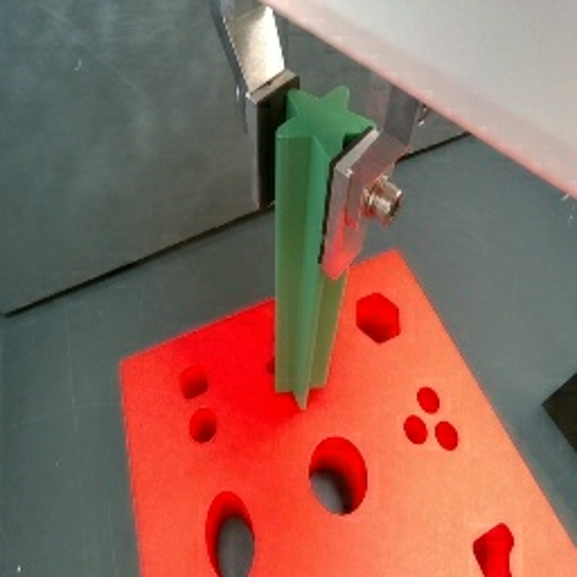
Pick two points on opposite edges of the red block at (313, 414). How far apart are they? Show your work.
Actual size ≈ 24.4 cm
Opposite edges: (125, 414), (494, 414)
Apparent size = 494 − 125 = 369 px
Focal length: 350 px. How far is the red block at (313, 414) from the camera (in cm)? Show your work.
Depth = focal length × actual size ÷ apparent size = 350 × 24.4 ÷ 369 = 23.1 cm
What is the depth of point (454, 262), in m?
0.36
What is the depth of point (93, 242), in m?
0.33
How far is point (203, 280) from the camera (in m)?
0.34
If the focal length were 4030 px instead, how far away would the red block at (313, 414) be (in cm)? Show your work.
Depth = focal length × actual size ÷ apparent size = 4030 × 24.4 ÷ 369 = 266.5 cm
